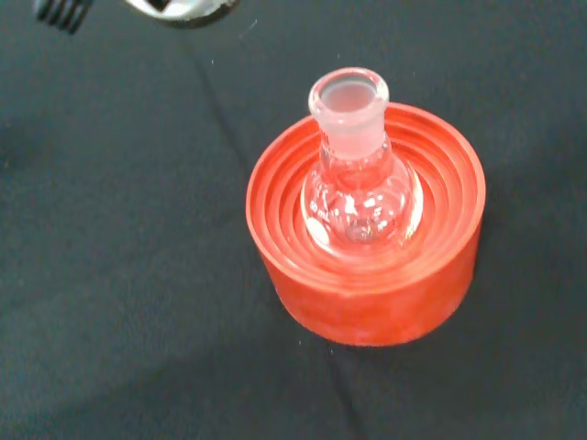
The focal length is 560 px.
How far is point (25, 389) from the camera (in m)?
0.25
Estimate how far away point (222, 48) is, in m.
0.37
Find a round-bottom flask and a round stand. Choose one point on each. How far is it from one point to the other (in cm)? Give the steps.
Round-bottom flask: at (361, 197), depth: about 21.3 cm
Round stand: at (388, 302), depth: about 20.4 cm
Gap in the image plane: about 4.0 cm
Depth gap = 21.3 - 20.4 = 0.9 cm
Distance = sqrt(gap in the image plane^2 + depth gap^2) = sqrt(4.0^2 + 0.9^2) = 4.1 cm
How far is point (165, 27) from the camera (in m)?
0.40
